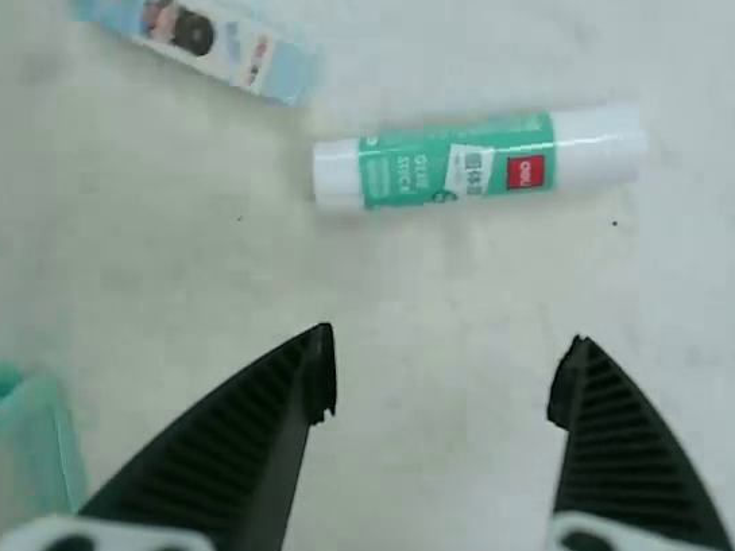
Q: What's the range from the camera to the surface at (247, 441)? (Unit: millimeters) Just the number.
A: 102
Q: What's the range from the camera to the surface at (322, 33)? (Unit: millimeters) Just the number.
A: 165
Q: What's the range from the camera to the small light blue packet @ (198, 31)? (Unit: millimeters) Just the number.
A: 164
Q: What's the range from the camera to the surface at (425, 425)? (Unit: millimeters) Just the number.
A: 201
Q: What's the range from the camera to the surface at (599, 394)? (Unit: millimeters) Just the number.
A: 108
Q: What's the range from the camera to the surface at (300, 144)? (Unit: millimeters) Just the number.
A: 175
